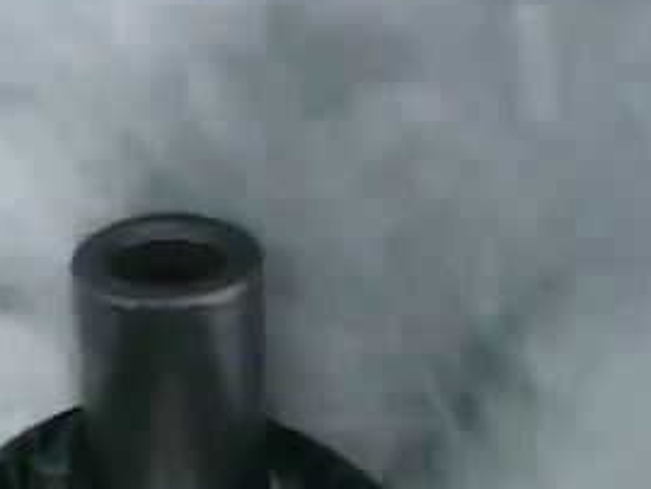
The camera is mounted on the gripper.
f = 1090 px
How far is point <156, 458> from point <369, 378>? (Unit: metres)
Looks like 0.026 m.
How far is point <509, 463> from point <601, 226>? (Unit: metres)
Looks like 0.030 m.
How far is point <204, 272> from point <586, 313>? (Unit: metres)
Looks like 0.040 m.
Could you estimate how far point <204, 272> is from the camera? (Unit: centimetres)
The depth is 10.9 cm.
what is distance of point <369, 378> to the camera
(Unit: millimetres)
About 118 mm.
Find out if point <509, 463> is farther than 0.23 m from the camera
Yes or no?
No.
